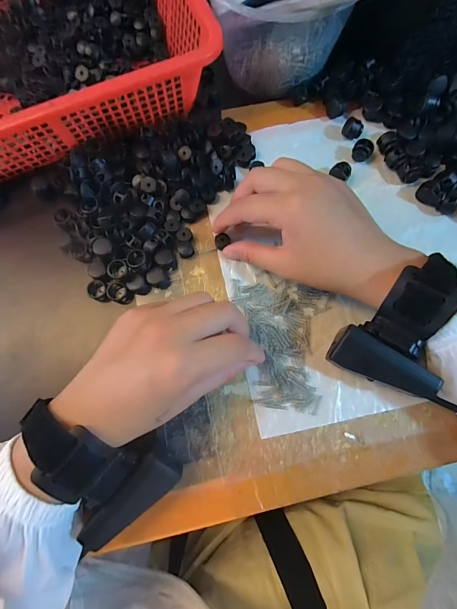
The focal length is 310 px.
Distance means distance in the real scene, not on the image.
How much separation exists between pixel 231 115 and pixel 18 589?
392mm

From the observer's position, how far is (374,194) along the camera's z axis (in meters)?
0.276

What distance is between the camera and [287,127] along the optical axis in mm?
297

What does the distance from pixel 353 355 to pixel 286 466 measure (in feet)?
0.319

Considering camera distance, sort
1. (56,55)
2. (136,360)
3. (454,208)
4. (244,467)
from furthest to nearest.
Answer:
(56,55), (454,208), (244,467), (136,360)

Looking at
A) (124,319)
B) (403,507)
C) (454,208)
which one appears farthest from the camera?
(403,507)

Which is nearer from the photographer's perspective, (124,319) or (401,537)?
(124,319)

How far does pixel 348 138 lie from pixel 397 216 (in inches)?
3.50

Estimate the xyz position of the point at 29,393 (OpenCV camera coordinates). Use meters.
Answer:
(-0.164, 0.074, 0.253)

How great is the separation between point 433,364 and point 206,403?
6.58 inches

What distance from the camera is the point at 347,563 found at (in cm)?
29.0

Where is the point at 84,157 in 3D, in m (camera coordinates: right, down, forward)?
(-0.132, -0.135, 0.281)

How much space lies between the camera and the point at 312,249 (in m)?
0.211

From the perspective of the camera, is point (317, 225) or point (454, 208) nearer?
point (317, 225)

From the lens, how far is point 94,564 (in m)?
0.318

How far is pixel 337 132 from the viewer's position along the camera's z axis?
0.294m

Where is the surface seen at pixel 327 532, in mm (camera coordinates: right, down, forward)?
(101, 232, 311)

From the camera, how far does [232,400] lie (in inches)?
9.52

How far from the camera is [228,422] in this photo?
9.36 inches

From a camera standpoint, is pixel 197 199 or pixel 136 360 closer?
pixel 136 360

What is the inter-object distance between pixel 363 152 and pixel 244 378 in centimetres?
22.7

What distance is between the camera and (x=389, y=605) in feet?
0.899

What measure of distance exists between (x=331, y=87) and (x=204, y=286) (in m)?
0.230
